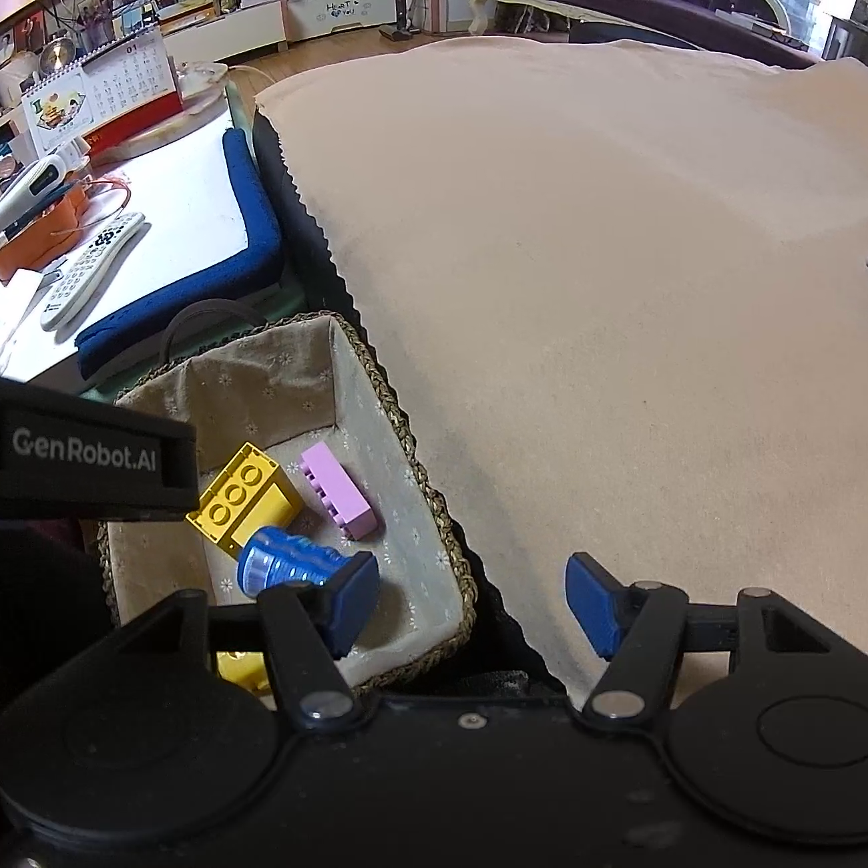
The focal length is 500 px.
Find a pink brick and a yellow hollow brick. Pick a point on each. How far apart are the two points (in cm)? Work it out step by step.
Pink brick: pixel (339, 491), depth ≈ 30.3 cm
Yellow hollow brick: pixel (242, 498), depth ≈ 27.0 cm
Gap in the image plane ≈ 5.2 cm
Depth gap = 30.3 − 27.0 = 3.3 cm
Straight-line distance = √(gap in the image plane² + depth gap²) = √(5.2² + 3.3²) = 6.2 cm
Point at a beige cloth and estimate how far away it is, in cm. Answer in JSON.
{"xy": [629, 268], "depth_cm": 24.0}
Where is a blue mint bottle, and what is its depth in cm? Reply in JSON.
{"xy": [286, 565], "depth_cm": 22.0}
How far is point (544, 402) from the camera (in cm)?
21.1
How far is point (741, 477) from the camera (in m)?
0.181
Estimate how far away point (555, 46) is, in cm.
54.0
